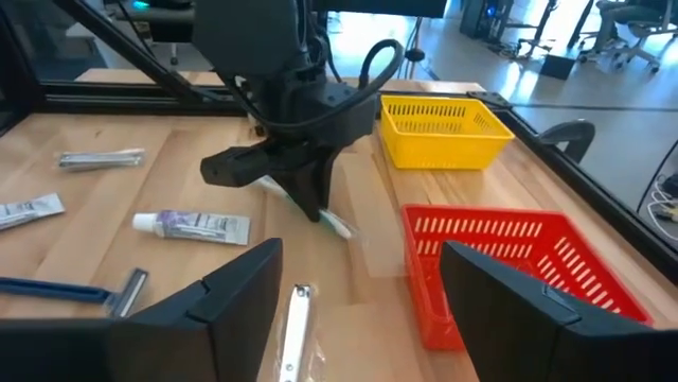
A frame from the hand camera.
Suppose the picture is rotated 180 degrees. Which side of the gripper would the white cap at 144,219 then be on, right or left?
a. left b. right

b

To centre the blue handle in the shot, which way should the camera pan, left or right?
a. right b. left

b

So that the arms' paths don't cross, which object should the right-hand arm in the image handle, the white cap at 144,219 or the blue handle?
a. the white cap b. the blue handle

a

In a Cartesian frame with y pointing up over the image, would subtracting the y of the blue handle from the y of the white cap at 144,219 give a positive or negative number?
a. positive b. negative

a

